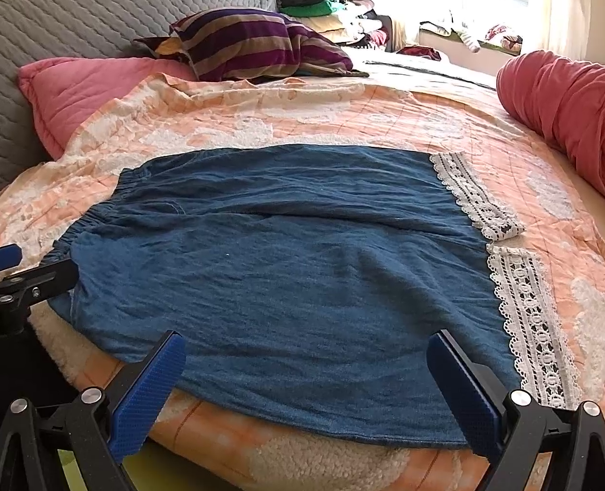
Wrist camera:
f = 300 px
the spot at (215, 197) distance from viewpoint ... 13.2 in
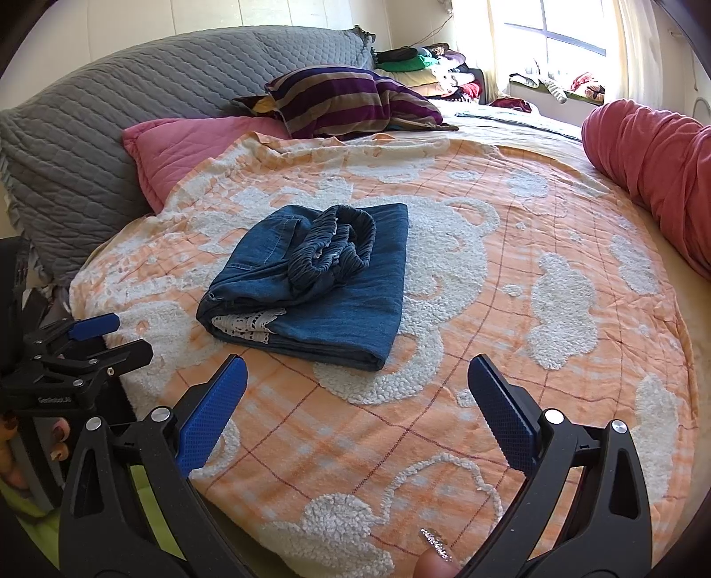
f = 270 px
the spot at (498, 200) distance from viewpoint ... 16.1 in
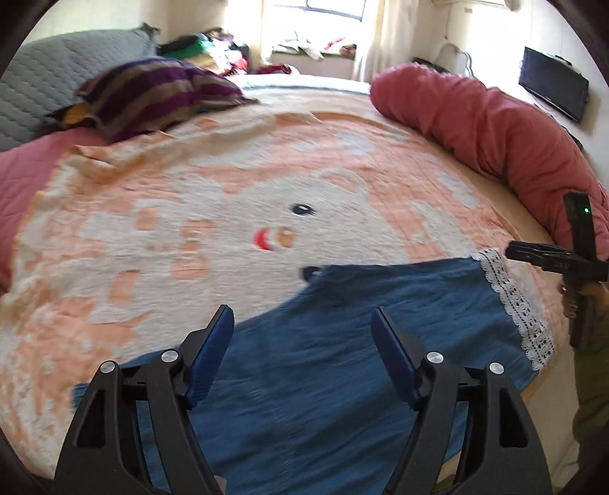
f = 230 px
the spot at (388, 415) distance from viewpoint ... 5.9 in
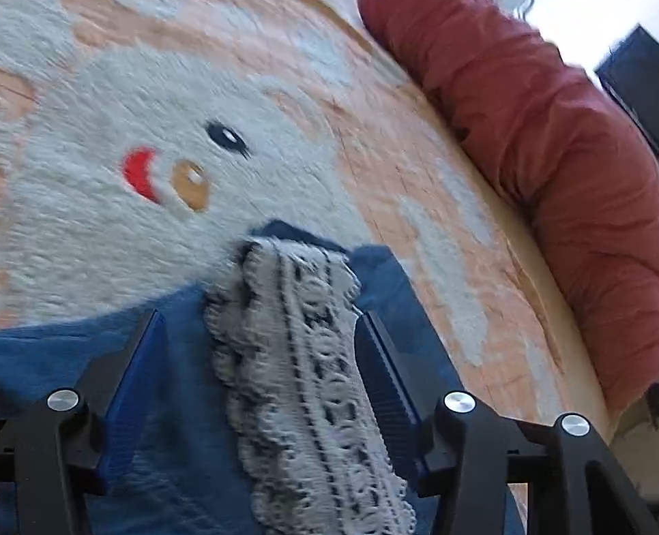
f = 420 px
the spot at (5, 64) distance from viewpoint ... 6.4 in
